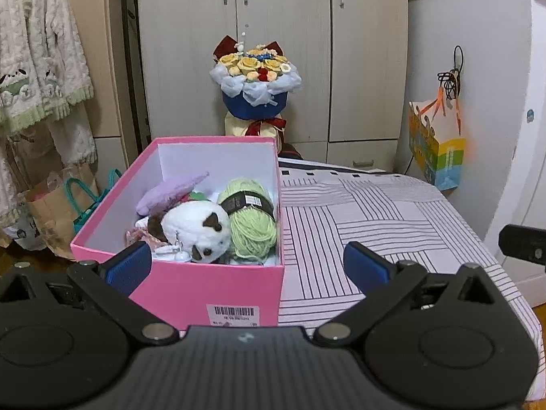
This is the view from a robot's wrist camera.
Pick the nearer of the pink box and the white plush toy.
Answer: The pink box is the nearer one.
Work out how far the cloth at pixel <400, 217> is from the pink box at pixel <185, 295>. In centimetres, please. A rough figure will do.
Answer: I'd say 39 cm.
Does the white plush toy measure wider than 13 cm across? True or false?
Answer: False.
